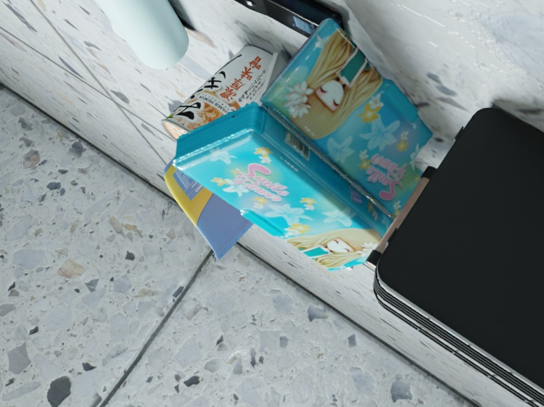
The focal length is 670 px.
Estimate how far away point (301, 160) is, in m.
0.55
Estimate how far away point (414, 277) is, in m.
0.84
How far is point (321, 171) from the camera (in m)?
0.70
